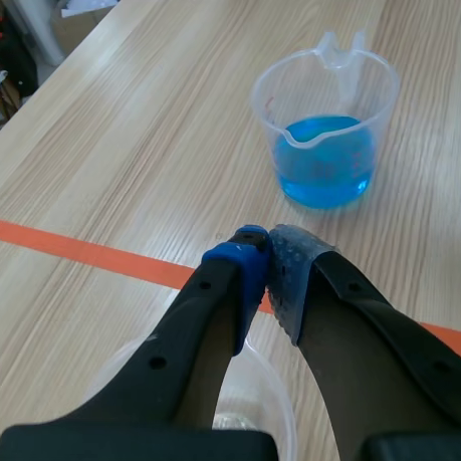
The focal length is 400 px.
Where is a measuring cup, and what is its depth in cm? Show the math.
Pixel: (323, 100)
Edges: (310, 50), (361, 194)
Size in the image = sqrt((361 - 310)^2 + (194 - 50)^2) = 153 px
Real size: about 11.0 cm
Depth = focal length * real size / size in the image = 400 * 11.0 / 153 = 28.8 cm
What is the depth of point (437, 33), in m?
0.405
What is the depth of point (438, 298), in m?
0.249
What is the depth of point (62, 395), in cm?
26.4
